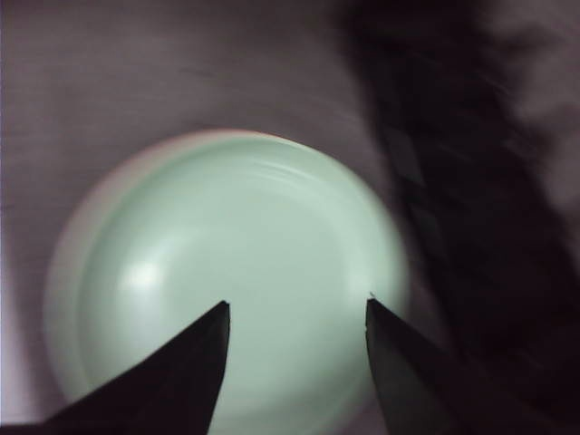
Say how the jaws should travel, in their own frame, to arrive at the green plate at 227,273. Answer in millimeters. 48 millimeters to the left, 66 millimeters down, 143 millimeters forward
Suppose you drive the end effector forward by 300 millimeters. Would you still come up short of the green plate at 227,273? Nope
